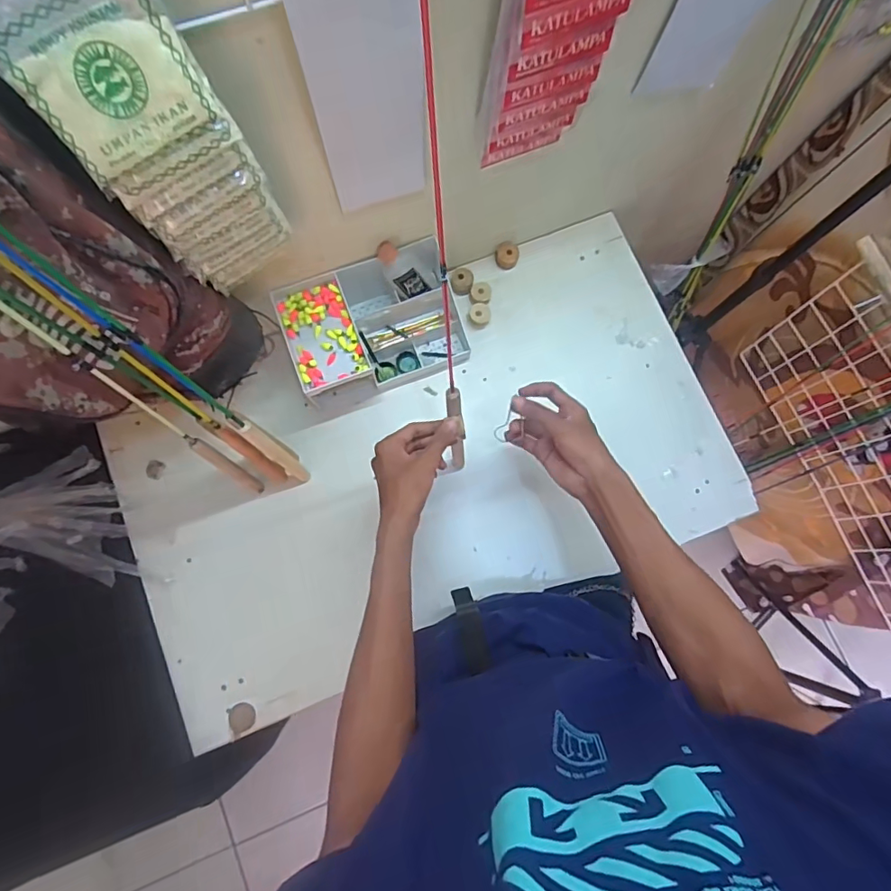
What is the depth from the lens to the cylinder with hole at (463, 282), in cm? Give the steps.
Edges: (461, 266), (461, 295)
True size across the line of sight ≈ 4.3 cm
Size in the image = 295 - 266 = 29 px
Focal length ≈ 520 px
Depth = focal length × true size / size in the image = 520 × 4.3 / 29 = 77.1 cm
